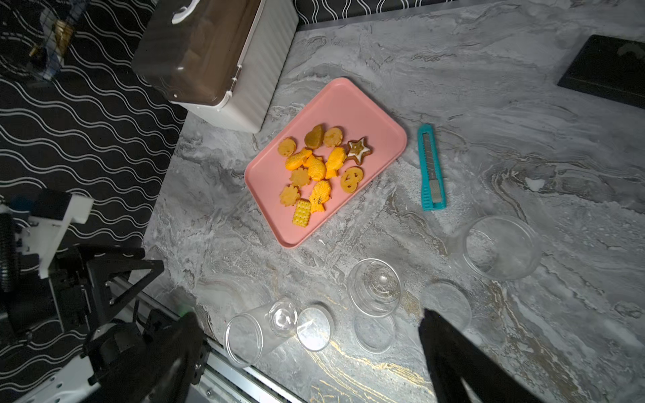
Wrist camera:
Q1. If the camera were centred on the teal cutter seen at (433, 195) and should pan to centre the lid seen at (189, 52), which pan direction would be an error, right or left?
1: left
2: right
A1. 2: right

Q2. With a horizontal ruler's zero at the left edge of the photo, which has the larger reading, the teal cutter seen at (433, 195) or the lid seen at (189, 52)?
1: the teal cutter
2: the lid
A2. 1: the teal cutter

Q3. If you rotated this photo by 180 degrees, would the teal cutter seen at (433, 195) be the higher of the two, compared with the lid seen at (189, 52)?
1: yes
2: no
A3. 1: yes

